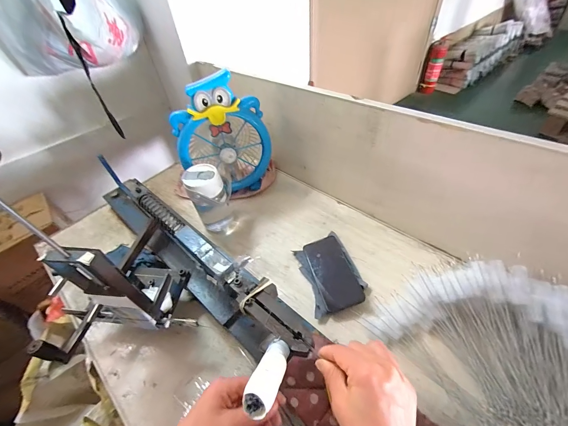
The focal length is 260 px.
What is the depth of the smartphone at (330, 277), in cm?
54.2
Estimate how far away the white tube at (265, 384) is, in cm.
25.6
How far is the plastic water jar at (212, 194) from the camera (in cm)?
61.9
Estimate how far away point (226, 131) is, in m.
0.614
